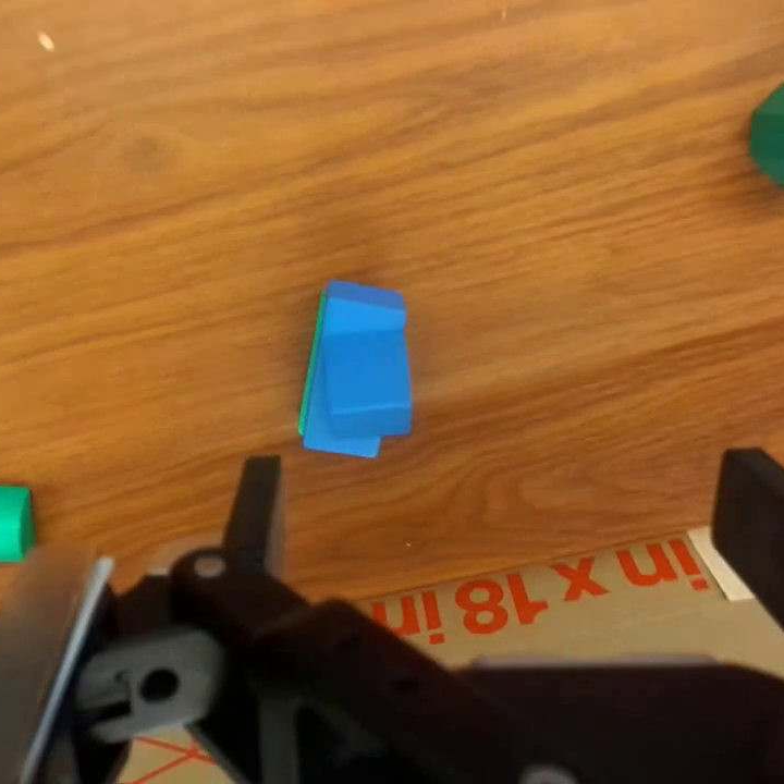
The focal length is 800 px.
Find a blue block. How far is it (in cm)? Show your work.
Pixel: (360, 355)
Opposite edges: (363, 332), (370, 435)
Size in pixels = √((370 − 363)² + (435 − 332)²) = 103 px
Physical size ≈ 4.0 cm
Depth = focal length × physical size ÷ size in pixels = 800 × 4.0 ÷ 103 = 31.1 cm
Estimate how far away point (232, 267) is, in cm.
32.1
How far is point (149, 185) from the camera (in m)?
0.309
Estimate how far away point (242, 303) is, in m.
0.326
